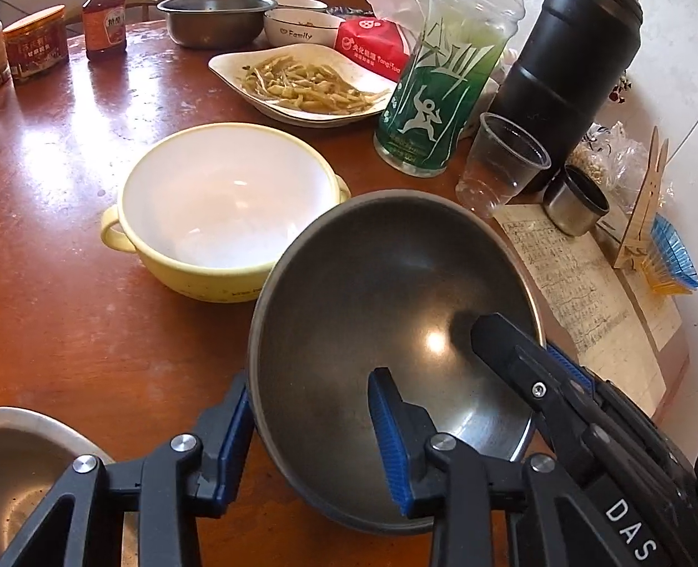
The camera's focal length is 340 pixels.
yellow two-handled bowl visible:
True.
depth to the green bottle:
7.7 inches.
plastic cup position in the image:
[504, 162]
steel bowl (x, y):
[393, 301]
